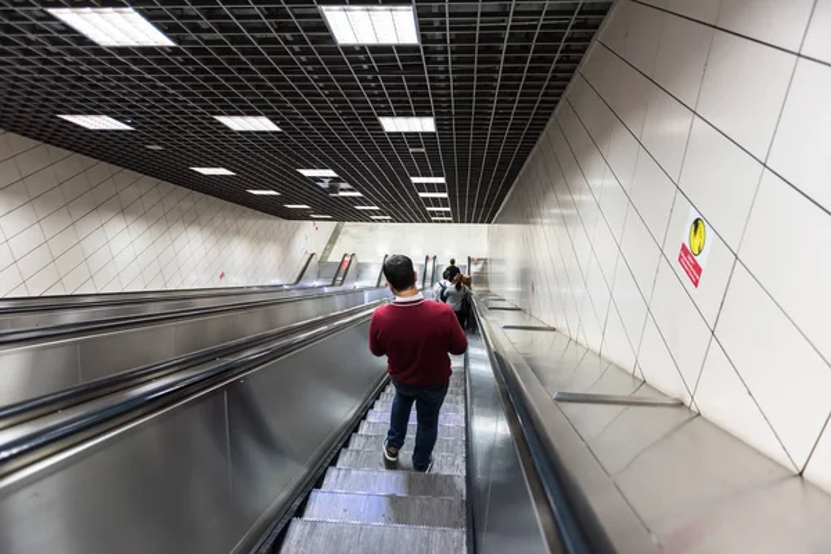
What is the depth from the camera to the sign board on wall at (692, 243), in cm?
188.5
